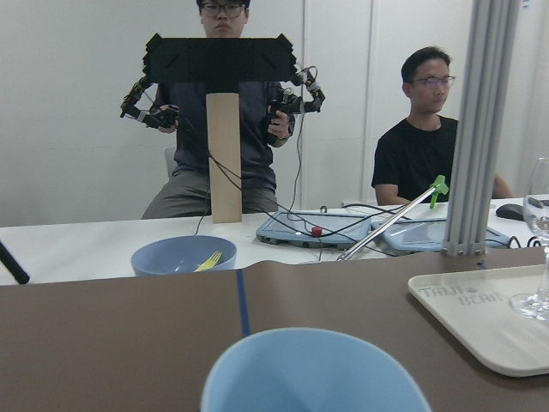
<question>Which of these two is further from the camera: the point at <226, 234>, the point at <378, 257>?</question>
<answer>Of the point at <226, 234> and the point at <378, 257>, the camera is farther from the point at <226, 234>.</answer>
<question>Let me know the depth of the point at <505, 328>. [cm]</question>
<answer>The point at <505, 328> lies at roughly 48.1 cm from the camera.</answer>
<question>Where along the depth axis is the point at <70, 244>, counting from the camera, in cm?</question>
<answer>The point at <70, 244> lies at roughly 109.4 cm from the camera.</answer>
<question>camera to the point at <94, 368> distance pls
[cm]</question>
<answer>The range from the camera to the point at <94, 368> is 42.4 cm.</answer>
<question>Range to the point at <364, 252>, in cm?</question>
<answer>Relative to the camera, the point at <364, 252> sits at a depth of 98.6 cm.</answer>
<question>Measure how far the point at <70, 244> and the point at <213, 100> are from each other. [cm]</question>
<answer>The segment joining the point at <70, 244> and the point at <213, 100> has a length of 56.7 cm.</answer>
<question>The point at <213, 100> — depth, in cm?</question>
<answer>Measured from the camera, the point at <213, 100> is 117.5 cm away.</answer>
